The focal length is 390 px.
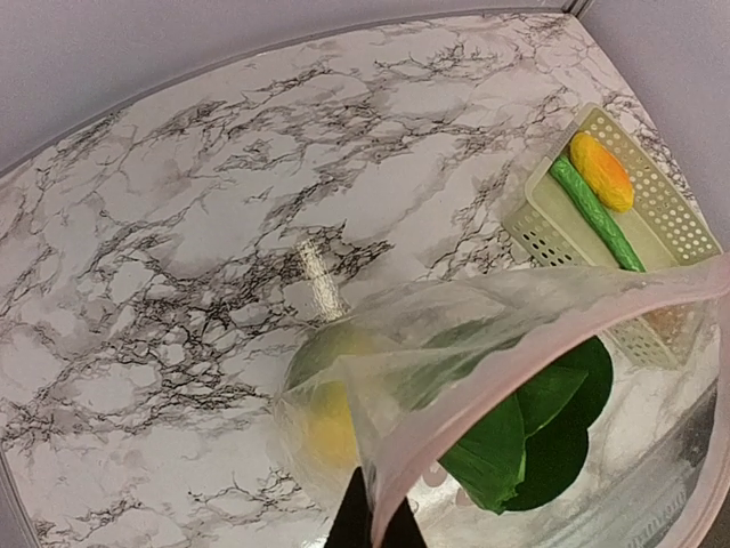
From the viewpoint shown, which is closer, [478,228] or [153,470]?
[153,470]

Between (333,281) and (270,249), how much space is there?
0.074 metres

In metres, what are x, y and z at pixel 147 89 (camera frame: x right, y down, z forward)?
(-0.309, -0.264, 0.423)

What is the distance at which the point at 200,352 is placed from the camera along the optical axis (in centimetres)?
35.9

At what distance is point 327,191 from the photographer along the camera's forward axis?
41.2 centimetres

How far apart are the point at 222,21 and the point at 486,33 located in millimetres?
396

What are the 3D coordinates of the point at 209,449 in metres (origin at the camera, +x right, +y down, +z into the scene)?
(-0.163, 0.167, 0.338)

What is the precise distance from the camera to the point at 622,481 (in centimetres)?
37.9

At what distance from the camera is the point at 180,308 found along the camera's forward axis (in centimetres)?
36.5

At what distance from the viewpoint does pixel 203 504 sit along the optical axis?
0.324m

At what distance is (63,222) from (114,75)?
201 mm

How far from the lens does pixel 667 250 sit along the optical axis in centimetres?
45.6

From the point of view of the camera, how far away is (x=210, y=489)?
329mm

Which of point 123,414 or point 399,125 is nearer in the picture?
point 123,414

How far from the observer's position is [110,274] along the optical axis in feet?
1.187

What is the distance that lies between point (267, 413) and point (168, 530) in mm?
181
